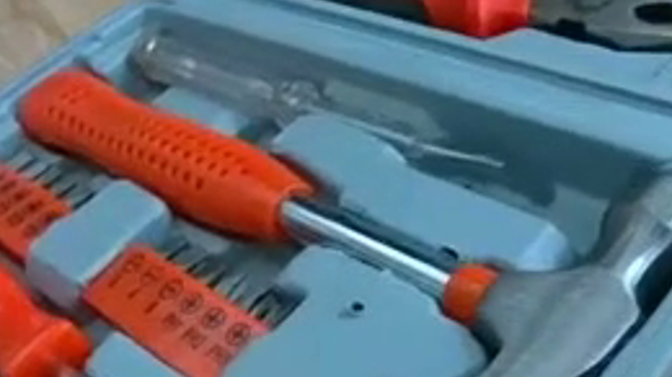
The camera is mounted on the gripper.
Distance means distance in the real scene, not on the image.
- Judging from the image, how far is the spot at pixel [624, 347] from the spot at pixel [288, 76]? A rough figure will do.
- I'd say 13 centimetres.
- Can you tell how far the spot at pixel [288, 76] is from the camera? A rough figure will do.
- Maybe 23 centimetres.
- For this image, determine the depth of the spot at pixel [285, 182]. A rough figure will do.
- Close to 19 centimetres.
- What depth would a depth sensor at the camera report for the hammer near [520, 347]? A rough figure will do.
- It's roughly 13 centimetres from the lens.
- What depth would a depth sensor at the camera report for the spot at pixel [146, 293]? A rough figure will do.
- The spot at pixel [146, 293] sits about 18 centimetres away.
